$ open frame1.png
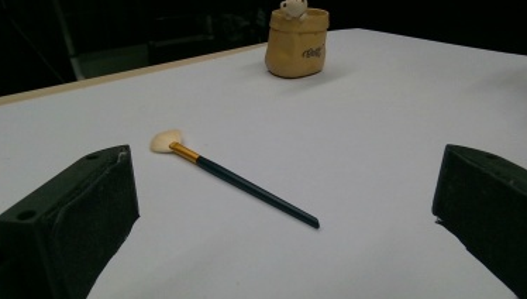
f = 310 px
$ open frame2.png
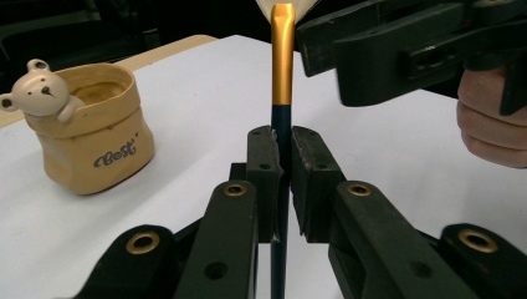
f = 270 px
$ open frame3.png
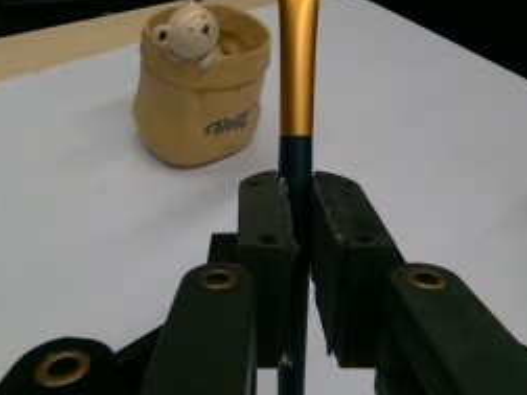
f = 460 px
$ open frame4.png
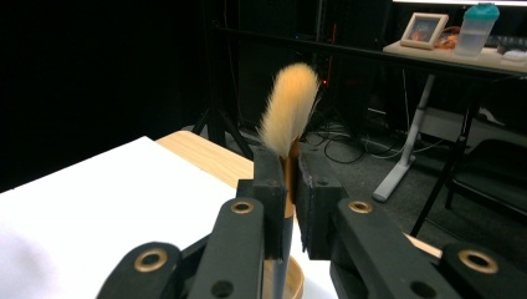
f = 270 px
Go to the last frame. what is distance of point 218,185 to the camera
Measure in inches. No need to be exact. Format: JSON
{"result_in": 18}
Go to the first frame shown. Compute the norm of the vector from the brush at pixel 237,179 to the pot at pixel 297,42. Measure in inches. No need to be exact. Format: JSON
{"result_in": 9}
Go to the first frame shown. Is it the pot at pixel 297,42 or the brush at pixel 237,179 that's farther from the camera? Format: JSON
{"result": "pot"}
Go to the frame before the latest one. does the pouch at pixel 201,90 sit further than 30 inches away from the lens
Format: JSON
{"result": false}
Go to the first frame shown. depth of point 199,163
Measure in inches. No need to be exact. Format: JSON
{"result_in": 9}
